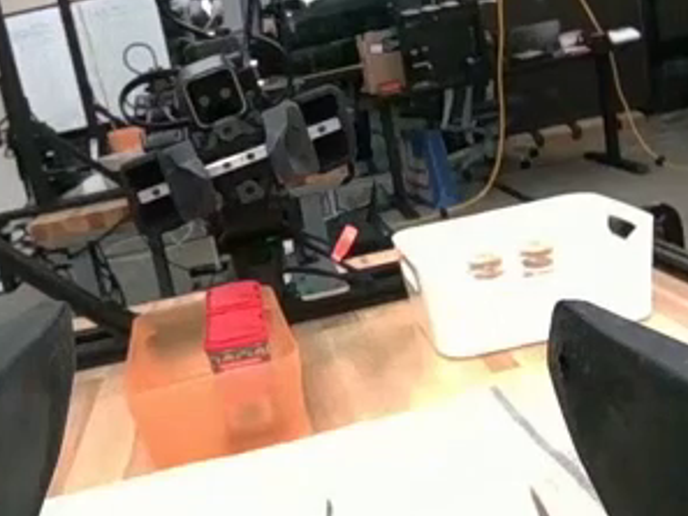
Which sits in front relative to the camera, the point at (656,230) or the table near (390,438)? The table near (390,438) is the nearer one.
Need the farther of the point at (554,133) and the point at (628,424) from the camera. Farther: the point at (554,133)
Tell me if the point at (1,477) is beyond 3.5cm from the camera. Yes
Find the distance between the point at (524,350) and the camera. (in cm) About 63.0cm from the camera.
